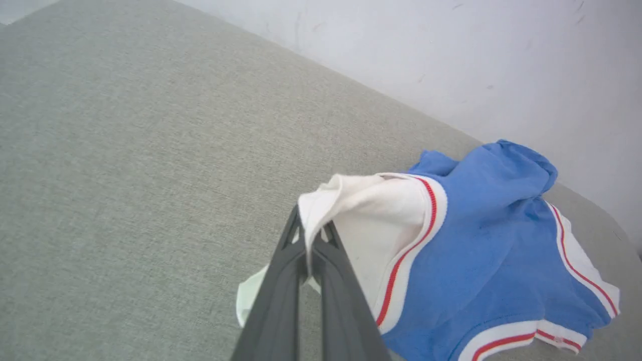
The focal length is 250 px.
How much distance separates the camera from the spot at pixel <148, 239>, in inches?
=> Looks like 7 in.
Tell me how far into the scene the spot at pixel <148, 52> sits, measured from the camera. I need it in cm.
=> 27 cm from the camera.
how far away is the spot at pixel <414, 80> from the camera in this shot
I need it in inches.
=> I'd say 20 in.
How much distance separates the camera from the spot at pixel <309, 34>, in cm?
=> Depth: 48 cm.
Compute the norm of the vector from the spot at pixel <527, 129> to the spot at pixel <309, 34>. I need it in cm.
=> It comes to 51 cm.
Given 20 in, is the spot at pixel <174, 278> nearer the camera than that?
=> yep
